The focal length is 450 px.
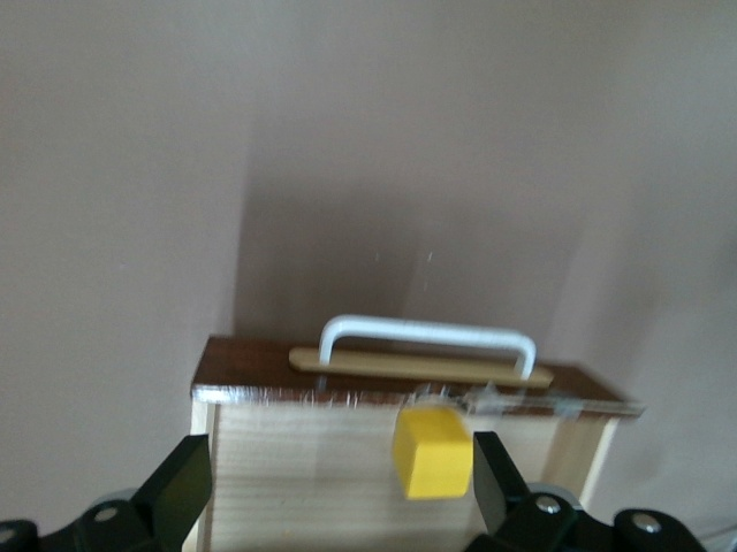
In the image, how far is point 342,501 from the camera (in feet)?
1.264

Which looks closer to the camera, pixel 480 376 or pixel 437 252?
pixel 480 376

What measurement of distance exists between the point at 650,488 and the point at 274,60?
0.750 meters

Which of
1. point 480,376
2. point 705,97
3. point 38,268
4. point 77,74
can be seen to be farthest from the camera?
point 705,97

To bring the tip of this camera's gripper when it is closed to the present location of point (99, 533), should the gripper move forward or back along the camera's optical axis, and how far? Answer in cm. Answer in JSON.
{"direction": "back", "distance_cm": 6.8}

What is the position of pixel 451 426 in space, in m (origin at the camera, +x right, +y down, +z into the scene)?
(0.062, 0.113, 0.340)

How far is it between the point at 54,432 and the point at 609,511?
72.6cm

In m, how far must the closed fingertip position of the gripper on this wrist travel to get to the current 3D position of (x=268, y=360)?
0.152

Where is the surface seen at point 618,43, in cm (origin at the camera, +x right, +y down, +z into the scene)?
(23.6, -22.4, 42.1)

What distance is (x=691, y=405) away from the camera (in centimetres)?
60.9

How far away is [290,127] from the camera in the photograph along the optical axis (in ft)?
1.289

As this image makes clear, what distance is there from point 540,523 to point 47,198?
17.15 inches

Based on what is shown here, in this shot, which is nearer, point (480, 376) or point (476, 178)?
point (480, 376)

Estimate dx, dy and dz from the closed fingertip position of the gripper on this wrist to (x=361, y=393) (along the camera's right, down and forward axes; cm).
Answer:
(0.4, 1.4, 11.9)

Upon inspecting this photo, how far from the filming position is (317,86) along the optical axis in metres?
0.386

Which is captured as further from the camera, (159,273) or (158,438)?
(158,438)

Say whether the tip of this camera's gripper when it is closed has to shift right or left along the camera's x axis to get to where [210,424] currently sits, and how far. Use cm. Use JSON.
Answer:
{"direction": "left", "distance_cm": 9.9}

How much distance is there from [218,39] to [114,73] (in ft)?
0.285

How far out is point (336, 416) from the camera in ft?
1.169

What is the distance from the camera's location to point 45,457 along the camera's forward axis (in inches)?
17.83

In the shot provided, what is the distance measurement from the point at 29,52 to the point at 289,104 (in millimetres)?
198

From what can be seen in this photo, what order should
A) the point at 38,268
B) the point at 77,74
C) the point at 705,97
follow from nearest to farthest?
the point at 77,74 < the point at 38,268 < the point at 705,97

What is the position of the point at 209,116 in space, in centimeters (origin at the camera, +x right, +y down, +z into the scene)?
(-13.8, -13.8, 37.8)

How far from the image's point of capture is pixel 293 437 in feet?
1.164

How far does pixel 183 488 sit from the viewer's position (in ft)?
0.418

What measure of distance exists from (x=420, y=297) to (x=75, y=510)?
17.27 inches

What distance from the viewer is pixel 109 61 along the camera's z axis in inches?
13.81
